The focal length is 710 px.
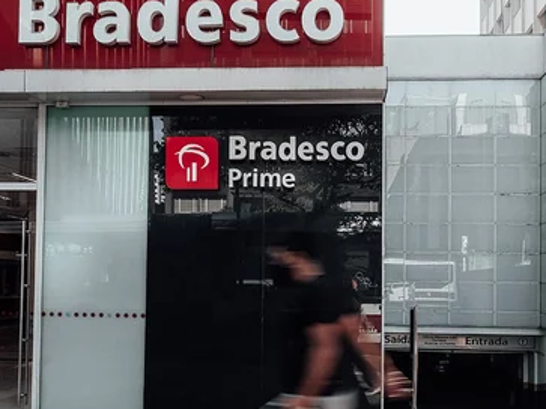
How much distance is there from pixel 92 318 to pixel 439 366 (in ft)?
46.6

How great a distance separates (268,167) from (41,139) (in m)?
2.50

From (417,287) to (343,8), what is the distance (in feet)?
41.3

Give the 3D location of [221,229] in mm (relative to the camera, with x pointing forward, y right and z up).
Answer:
(7312, -526, -263)

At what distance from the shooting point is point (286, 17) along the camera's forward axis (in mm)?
7370

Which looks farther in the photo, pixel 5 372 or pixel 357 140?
pixel 5 372

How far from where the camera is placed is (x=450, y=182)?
18841mm

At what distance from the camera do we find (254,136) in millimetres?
7422

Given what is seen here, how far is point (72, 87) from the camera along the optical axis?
734 cm

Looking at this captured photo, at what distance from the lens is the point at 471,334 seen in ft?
60.0

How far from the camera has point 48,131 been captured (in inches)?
306

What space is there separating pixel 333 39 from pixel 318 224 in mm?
1877

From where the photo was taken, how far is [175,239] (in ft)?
24.2

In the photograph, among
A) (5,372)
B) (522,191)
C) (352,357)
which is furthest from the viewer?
(522,191)

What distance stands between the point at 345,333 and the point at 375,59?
419 cm

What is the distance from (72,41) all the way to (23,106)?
0.99 m

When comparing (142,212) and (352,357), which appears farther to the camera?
(142,212)

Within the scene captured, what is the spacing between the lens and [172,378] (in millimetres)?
7254

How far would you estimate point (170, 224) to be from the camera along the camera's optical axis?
24.3 feet

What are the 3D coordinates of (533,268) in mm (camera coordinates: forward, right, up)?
(18296, 6853, -1687)

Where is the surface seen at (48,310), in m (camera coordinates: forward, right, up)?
(7.52, -2.38, -1.14)

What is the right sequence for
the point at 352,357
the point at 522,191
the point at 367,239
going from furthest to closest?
the point at 522,191 → the point at 367,239 → the point at 352,357
